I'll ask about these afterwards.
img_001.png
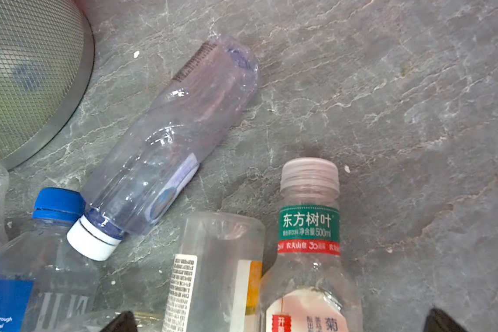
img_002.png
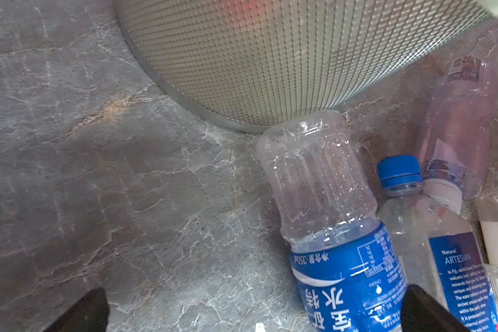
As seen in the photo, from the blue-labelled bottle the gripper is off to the left.
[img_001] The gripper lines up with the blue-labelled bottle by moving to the left.
